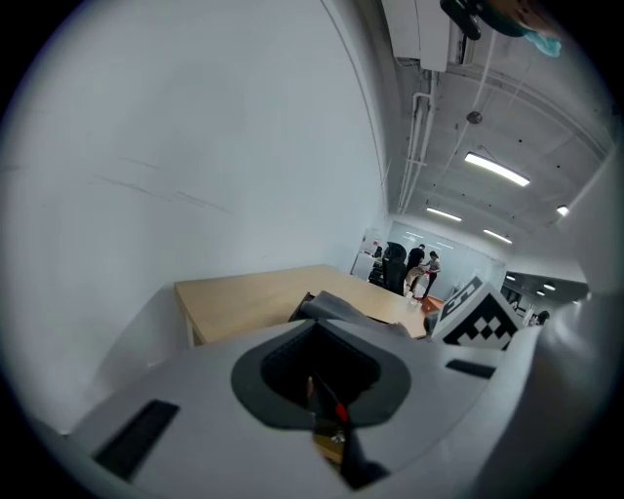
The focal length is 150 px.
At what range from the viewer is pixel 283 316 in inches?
13.78

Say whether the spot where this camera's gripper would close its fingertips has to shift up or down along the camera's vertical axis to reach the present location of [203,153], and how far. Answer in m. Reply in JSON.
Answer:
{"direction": "up", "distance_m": 0.289}

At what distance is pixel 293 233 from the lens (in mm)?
704

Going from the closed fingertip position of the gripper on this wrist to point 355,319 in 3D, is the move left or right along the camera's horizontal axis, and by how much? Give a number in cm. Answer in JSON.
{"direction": "right", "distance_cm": 8.0}

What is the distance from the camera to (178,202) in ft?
0.879

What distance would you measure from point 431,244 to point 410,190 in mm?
1877

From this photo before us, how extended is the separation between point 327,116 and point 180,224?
77.9 cm

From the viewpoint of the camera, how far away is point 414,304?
741 mm

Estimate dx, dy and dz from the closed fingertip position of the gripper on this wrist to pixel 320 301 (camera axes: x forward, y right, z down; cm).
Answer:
(20.6, 0.8, 6.2)

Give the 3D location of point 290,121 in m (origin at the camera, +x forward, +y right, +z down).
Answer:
(0.437, -0.085, -0.474)

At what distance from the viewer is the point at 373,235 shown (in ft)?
7.027

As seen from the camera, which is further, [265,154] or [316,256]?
[316,256]

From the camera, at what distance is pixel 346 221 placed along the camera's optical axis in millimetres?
1294

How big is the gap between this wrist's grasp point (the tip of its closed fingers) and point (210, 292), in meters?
0.358

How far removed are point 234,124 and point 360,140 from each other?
41.74 inches

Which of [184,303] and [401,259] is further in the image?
[401,259]

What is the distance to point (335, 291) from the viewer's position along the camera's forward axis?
0.633 metres

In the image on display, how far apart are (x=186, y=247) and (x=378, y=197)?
2506 millimetres

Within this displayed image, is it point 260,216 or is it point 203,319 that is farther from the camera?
point 260,216

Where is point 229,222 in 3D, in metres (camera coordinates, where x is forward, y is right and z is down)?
(0.407, -0.253, -0.082)

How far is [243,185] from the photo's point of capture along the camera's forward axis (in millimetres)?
402

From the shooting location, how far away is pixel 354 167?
3.458 ft

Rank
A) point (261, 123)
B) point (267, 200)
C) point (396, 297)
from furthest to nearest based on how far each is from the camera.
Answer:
point (396, 297) > point (267, 200) > point (261, 123)

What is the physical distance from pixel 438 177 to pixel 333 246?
3758 mm

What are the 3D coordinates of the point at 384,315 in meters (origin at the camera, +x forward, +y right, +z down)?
(0.527, 0.285, 0.263)

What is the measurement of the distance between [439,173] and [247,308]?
4.408 m

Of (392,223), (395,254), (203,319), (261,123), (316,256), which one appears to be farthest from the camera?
(392,223)
